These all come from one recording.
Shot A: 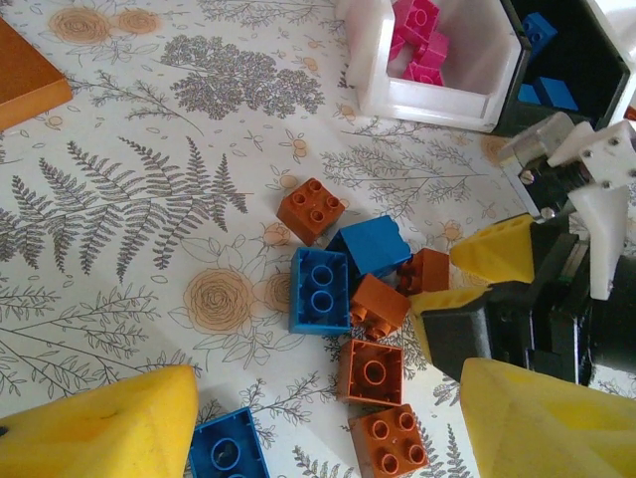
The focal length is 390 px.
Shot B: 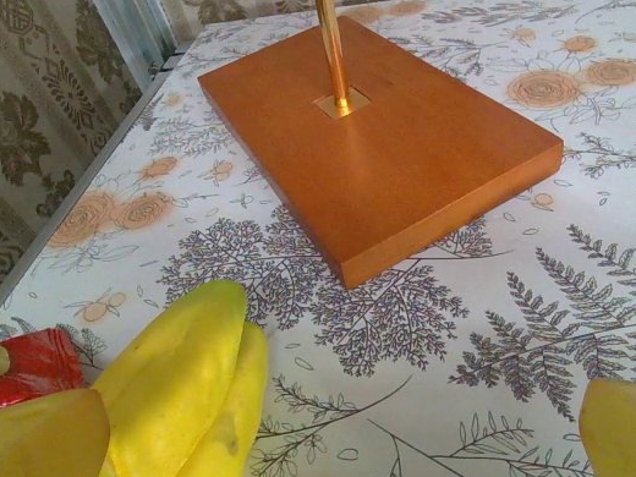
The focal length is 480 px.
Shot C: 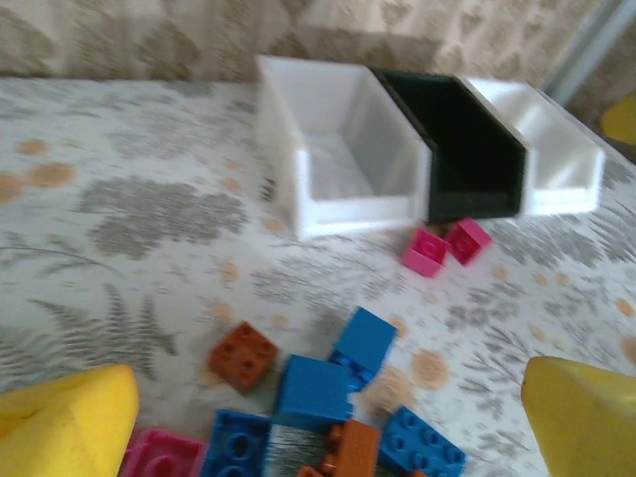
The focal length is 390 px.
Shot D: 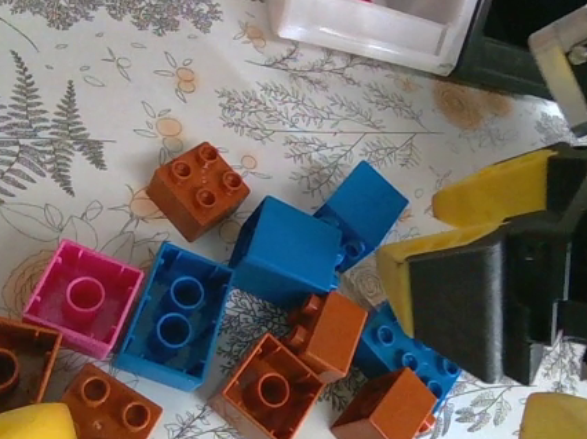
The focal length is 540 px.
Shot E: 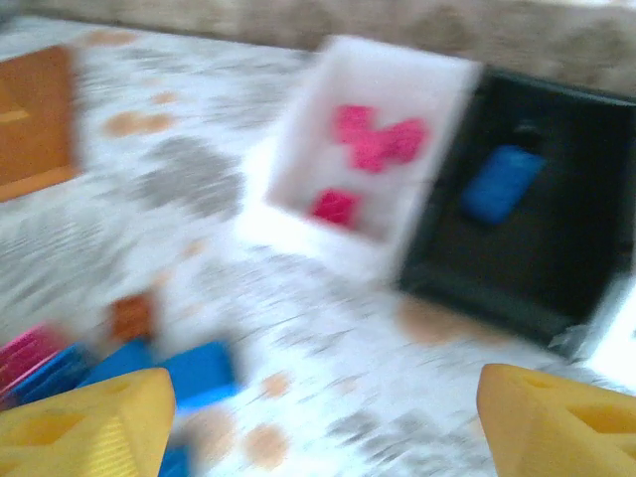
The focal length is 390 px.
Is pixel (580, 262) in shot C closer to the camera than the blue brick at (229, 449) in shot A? no
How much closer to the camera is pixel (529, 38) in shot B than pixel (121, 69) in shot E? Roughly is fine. 150 millimeters
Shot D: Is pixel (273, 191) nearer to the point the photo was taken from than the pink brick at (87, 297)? no
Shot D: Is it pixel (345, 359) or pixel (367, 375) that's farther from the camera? pixel (367, 375)
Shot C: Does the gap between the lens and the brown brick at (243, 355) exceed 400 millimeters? no
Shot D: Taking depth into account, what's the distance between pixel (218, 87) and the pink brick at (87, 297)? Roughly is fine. about 143 millimeters
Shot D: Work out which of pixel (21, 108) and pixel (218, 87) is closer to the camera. pixel (21, 108)
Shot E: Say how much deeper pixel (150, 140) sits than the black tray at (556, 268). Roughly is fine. about 111 millimeters
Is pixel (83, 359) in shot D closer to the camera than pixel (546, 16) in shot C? yes
